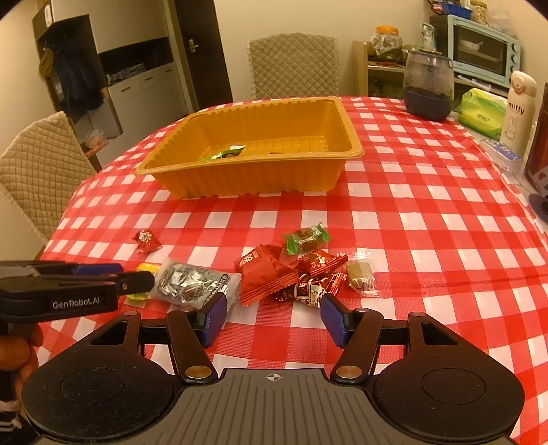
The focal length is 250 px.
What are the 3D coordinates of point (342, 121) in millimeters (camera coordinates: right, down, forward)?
(92, -153, 308)

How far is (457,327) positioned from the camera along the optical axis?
0.16 meters

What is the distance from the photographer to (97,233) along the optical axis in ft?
1.03

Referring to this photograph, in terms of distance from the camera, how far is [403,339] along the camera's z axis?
0.08 meters

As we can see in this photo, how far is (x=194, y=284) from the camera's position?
0.665ft

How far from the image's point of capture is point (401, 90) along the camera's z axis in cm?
115.1

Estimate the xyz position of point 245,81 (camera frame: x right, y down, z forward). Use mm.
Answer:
(-166, -925, 1321)

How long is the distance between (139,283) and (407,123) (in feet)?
1.79

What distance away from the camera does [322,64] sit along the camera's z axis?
1000mm

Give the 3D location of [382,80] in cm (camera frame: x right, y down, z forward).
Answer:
(60.6, -86.6, 113.4)

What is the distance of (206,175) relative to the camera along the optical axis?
0.951ft

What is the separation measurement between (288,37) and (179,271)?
1224 millimetres

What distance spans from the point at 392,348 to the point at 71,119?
257.9 cm

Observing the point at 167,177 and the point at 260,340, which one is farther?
the point at 167,177

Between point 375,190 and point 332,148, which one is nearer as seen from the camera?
point 375,190

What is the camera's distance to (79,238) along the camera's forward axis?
0.31 meters

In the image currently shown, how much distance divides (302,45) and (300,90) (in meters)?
0.24

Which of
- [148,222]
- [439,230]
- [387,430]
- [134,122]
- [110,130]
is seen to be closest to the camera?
[387,430]

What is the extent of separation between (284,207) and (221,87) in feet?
10.53

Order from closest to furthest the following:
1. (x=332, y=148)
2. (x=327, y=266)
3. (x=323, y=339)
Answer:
1. (x=323, y=339)
2. (x=327, y=266)
3. (x=332, y=148)

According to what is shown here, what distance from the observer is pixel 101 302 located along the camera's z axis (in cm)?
13.7

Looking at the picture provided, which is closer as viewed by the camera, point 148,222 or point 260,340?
point 260,340

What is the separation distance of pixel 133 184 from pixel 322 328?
0.39 metres
